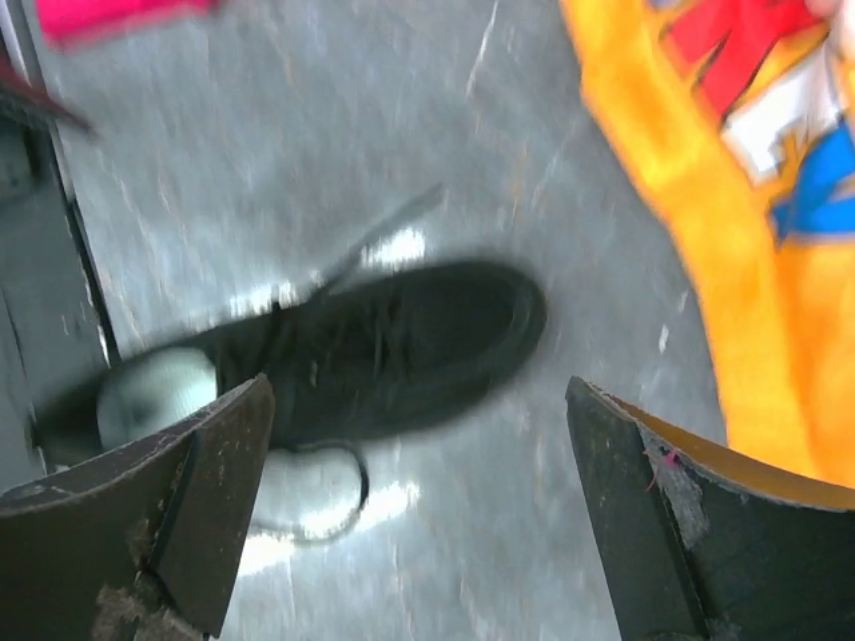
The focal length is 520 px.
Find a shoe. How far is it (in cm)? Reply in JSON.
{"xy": [388, 357], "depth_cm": 26.5}
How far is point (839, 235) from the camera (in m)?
0.25
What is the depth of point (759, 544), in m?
0.07
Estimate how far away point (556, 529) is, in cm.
32.6
